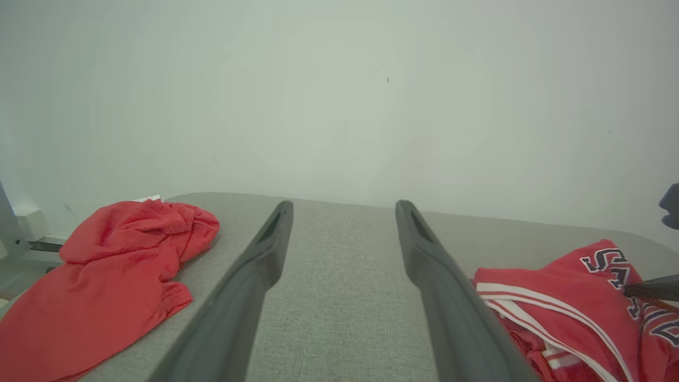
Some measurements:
[request] How far is the point at [236, 349] from me, looking through this camera?
[reply] 5.9 centimeters
[request] I need the actual distance from the point at [213, 268] to the point at [236, 349], not the on-screen one.
[reply] 27.2 centimeters
[request] Between the point at [317, 65] and the point at [559, 194], which is further from where the shot was taken?
[reply] The point at [559, 194]
